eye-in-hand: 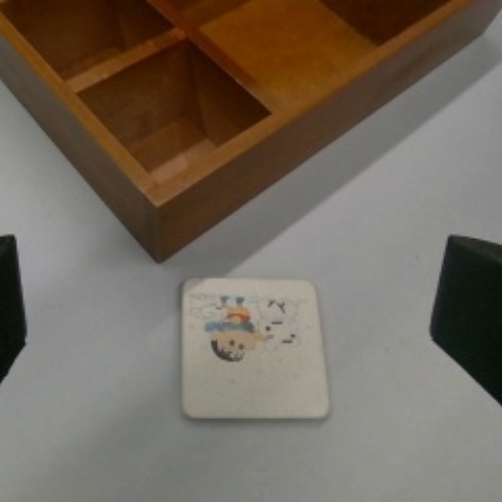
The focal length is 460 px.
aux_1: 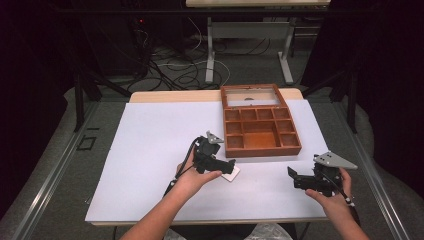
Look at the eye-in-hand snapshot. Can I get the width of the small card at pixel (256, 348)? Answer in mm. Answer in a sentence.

I'd estimate 58 millimeters.

